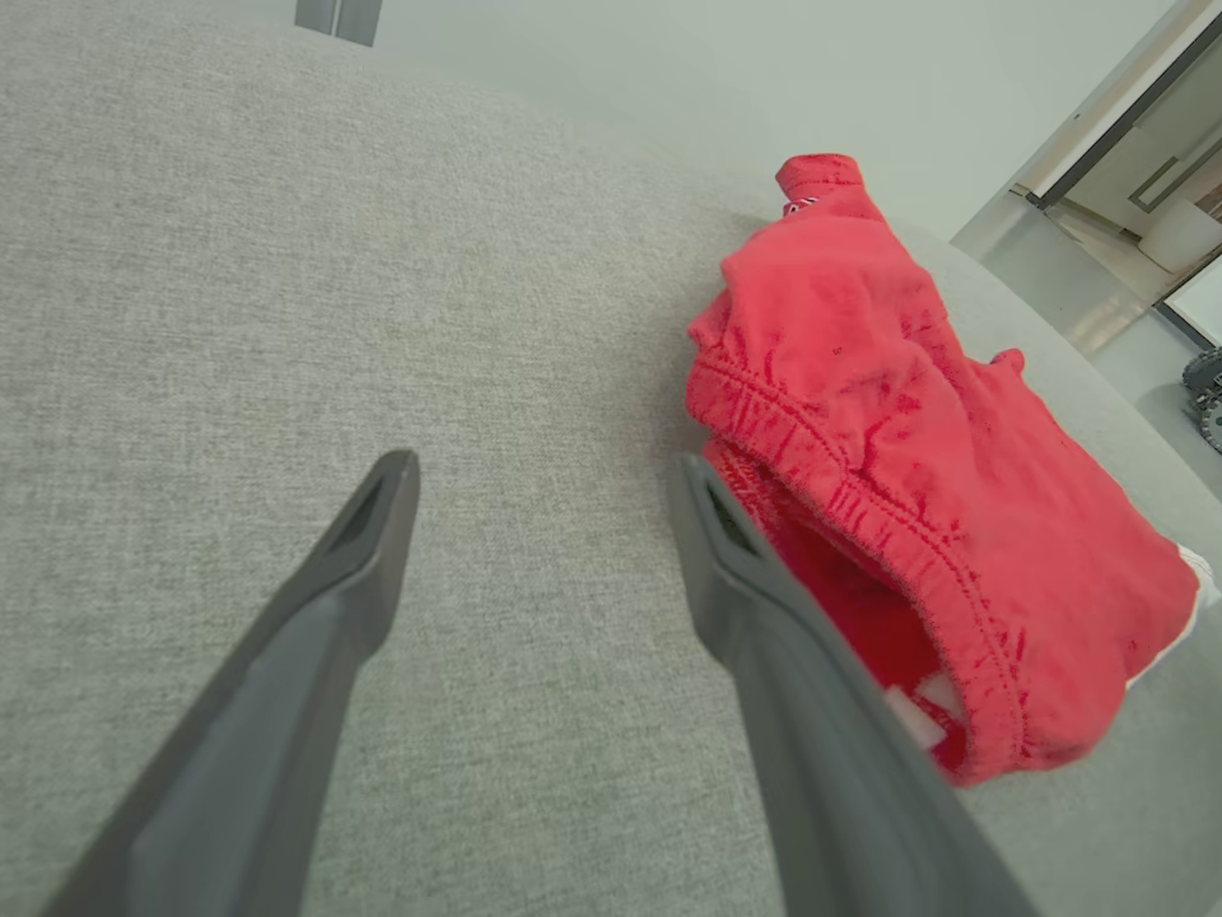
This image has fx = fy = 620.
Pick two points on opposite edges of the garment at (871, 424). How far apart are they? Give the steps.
Physical size ≈ 17.3 cm
Edge pixels: (734, 255), (1110, 720)
Size in pixels = √((1110 - 734)² + (720 - 255)²) = 598 px
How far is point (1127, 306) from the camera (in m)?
3.08
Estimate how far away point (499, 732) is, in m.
0.13
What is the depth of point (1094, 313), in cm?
276.3
